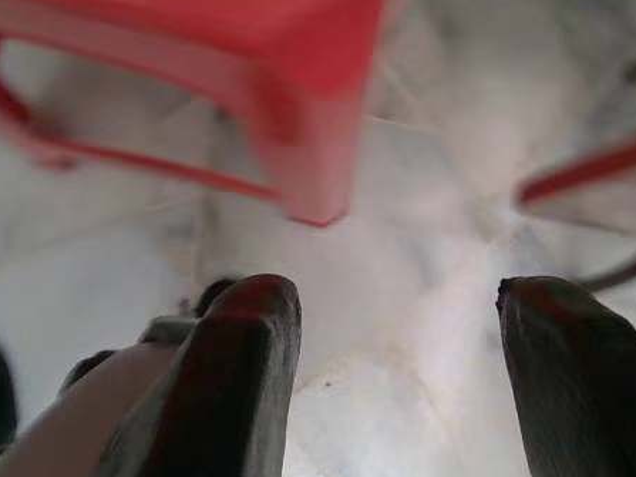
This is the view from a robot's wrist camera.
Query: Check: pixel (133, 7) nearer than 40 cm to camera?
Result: Yes.
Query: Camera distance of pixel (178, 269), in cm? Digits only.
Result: 62.8
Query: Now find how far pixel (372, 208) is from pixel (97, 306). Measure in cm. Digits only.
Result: 31.0
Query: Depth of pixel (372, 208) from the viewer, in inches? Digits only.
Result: 24.9
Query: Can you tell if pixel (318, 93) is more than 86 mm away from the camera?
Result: Yes.
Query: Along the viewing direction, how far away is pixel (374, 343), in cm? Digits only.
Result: 63.7
